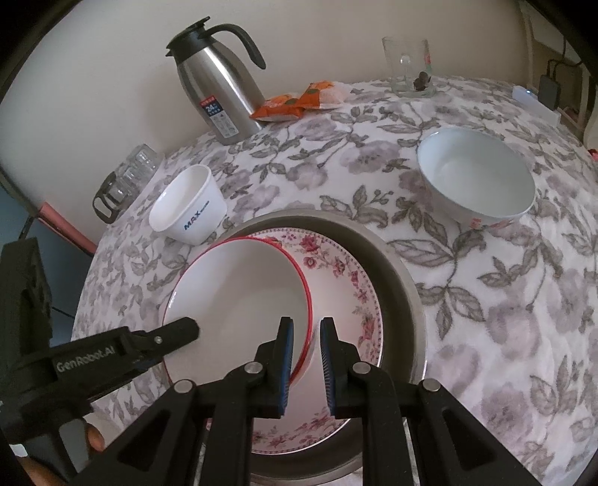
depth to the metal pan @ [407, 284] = 5.6 inches
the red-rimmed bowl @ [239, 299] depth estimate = 7.1 inches
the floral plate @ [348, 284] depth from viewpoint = 6.6 inches
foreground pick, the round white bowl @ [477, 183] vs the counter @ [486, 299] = the counter
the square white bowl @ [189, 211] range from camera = 9.4 inches
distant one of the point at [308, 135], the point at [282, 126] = the point at [282, 126]
